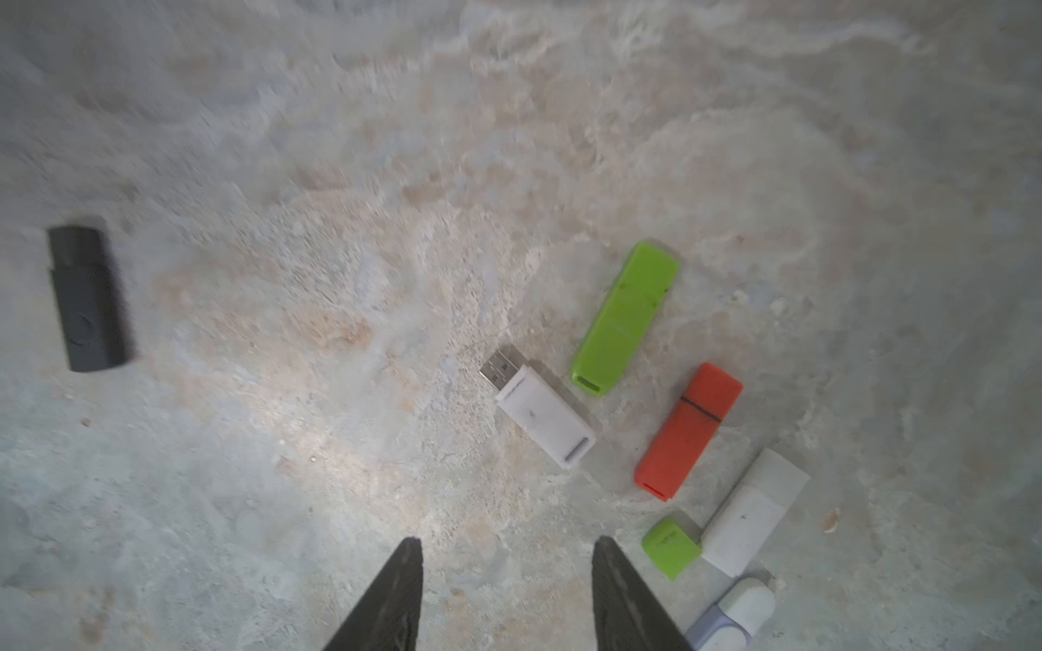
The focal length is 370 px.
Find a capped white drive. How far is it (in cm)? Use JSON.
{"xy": [751, 513], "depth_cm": 15.5}
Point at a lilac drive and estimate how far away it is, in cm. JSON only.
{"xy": [733, 614], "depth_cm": 16.0}
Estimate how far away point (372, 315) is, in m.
0.156
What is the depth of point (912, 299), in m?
0.154
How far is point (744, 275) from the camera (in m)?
0.152
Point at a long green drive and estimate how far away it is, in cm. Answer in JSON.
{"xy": [623, 318], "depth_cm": 14.5}
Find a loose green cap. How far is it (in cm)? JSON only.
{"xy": [672, 548], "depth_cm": 15.6}
